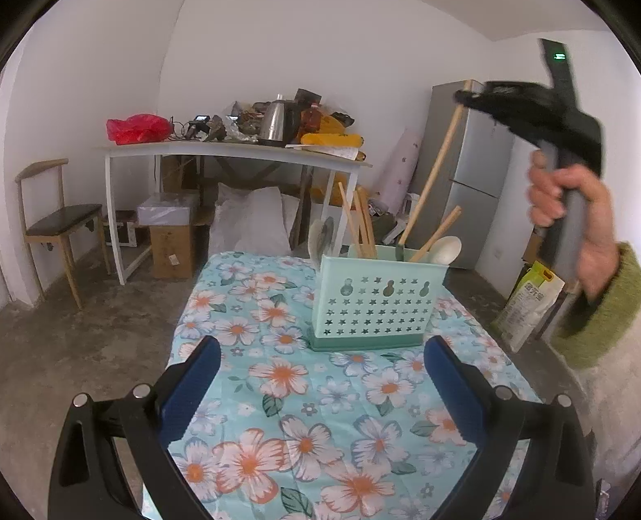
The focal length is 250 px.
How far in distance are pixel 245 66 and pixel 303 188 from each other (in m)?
1.256

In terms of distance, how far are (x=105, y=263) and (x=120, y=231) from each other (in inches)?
10.45

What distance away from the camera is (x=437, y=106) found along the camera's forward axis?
1720 millimetres

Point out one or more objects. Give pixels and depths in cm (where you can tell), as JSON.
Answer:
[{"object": "green knitted sleeve", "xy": [606, 314]}, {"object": "white spoon", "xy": [444, 249], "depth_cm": 32.6}, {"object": "pale spoon", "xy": [321, 238], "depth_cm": 32.0}, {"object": "floral tablecloth", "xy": [278, 425], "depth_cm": 20.9}]

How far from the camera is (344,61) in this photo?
5.395 feet

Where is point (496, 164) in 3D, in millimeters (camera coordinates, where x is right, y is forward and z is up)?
(1444, 1587, 802)

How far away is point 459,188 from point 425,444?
1877mm

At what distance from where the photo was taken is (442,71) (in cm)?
170.6

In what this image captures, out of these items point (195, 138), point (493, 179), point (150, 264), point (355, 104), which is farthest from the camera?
point (355, 104)

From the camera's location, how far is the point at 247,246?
1441 millimetres

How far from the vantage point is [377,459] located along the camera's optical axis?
0.188 metres

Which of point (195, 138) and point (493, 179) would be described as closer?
point (195, 138)

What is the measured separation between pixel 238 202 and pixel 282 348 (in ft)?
3.725

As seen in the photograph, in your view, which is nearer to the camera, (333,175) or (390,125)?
(333,175)

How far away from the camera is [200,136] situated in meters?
1.152

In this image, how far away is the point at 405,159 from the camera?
2.017 meters

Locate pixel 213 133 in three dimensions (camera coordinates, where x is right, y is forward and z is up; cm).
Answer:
(-41.3, 82.6, 49.4)

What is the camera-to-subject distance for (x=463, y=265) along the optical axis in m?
2.014
